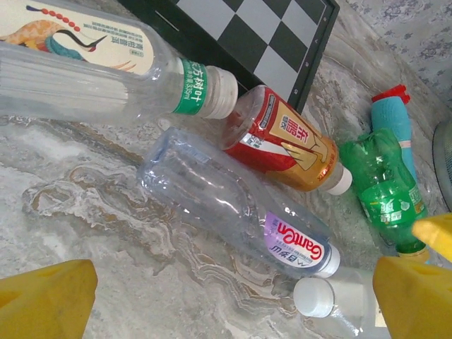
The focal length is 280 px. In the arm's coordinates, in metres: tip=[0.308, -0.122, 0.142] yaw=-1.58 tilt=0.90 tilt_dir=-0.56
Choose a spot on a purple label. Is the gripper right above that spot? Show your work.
Purple label: at (291, 246)
Where the gripper would land: (136, 261)
Gap right in the picture ≈ 0.097 m
Gap up in the picture ≈ 0.010 m
Picture right, in the arm's axes = (cos(yaw), sin(yaw)) = (cos(-1.58), sin(-1.58)) = (-0.009, -1.000)
Picture up, in the arm's axes = (-sin(yaw), cos(yaw)) = (1.000, -0.009)
Move = gap right * picture right + gap up * picture up = 0.097 * (-0.009, -1.000) + 0.010 * (1.000, -0.009) = (0.009, -0.097) m
New position = tip + move = (0.308, -0.122) + (0.009, -0.097) = (0.317, -0.219) m
Distance to move = sqrt(0.009^2 + (-0.097)^2) = 0.097 m
Lined up (within 0.02 m)? 0.097 >= 0.02, so no
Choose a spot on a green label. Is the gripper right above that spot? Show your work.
Green label: at (191, 104)
Where the gripper would land: (136, 261)
Gap right in the picture ≈ 0.019 m
Gap up in the picture ≈ 0.109 m
Picture right, in the arm's axes = (cos(yaw), sin(yaw)) = (cos(-1.58), sin(-1.58)) = (-0.009, -1.000)
Picture up, in the arm's axes = (-sin(yaw), cos(yaw)) = (1.000, -0.009)
Move = gap right * picture right + gap up * picture up = 0.019 * (-0.009, -1.000) + 0.109 * (1.000, -0.009) = (0.109, -0.020) m
New position = tip + move = (0.308, -0.122) + (0.109, -0.020) = (0.417, -0.142) m
Distance to move = sqrt(0.109^2 + (-0.020)^2) = 0.111 m
Lined up (within 0.02 m)? 0.111 >= 0.02, so no
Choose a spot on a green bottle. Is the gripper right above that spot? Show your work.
Green bottle: at (385, 187)
Where the gripper would land: (136, 261)
Gap right in the picture ≈ 0.243 m
Gap up in the picture ≈ 0.072 m
Picture right, in the arm's axes = (cos(yaw), sin(yaw)) = (cos(-1.58), sin(-1.58)) = (-0.009, -1.000)
Picture up, in the arm's axes = (-sin(yaw), cos(yaw)) = (1.000, -0.009)
Move = gap right * picture right + gap up * picture up = 0.243 * (-0.009, -1.000) + 0.072 * (1.000, -0.009) = (0.070, -0.244) m
New position = tip + move = (0.308, -0.122) + (0.070, -0.244) = (0.378, -0.366) m
Distance to move = sqrt(0.070^2 + (-0.244)^2) = 0.254 m
Lined up (within 0.02 m)? 0.254 >= 0.02, so no
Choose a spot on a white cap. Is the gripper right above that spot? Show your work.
White cap: at (313, 292)
Where the gripper would land: (136, 261)
Gap right in the picture ≈ 0.133 m
Gap up in the picture ≈ -0.026 m
Picture right, in the arm's axes = (cos(yaw), sin(yaw)) = (cos(-1.58), sin(-1.58)) = (-0.009, -1.000)
Picture up, in the arm's axes = (-sin(yaw), cos(yaw)) = (1.000, -0.009)
Move = gap right * picture right + gap up * picture up = 0.133 * (-0.009, -1.000) + (-0.026) * (1.000, -0.009) = (-0.027, -0.133) m
New position = tip + move = (0.308, -0.122) + (-0.027, -0.133) = (0.281, -0.255) m
Distance to move = sqrt((-0.027)^2 + (-0.133)^2) = 0.136 m
Lined up (within 0.02 m)? 0.136 >= 0.02, so no
